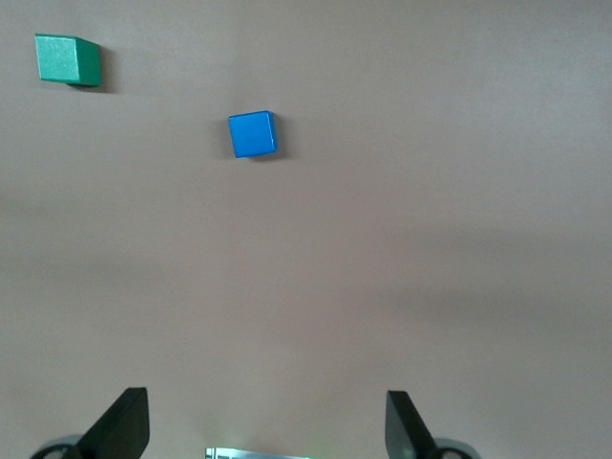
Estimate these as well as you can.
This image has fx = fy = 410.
Viewed through the wrist-mounted camera, the blue block @ column 252, row 130 is displaced vertically from the gripper's boresight by 17 cm up.
To grasp the blue block @ column 252, row 130, the jaws have to slide left.
The distance from the camera to the blue block @ column 252, row 130 is 48 cm.
